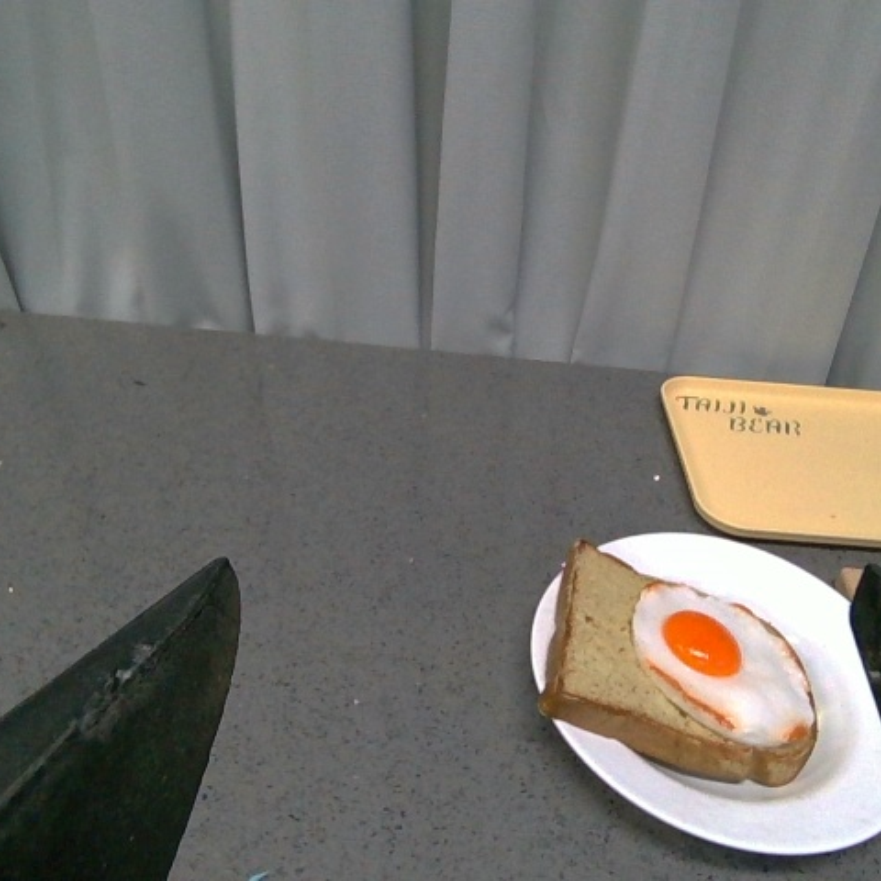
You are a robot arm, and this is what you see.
Input: Swiping the bread located at (602,692) toward the gripper: right or left, from the camera's view?
Output: left
Input: If the bread located at (602,692) slid straight toward the gripper, which way would it move across this image, left or right?
Output: left
Input: Would the NumPy slice img[:, img.shape[1] // 2:] include the part of the plate located at (826,817)?
Output: yes
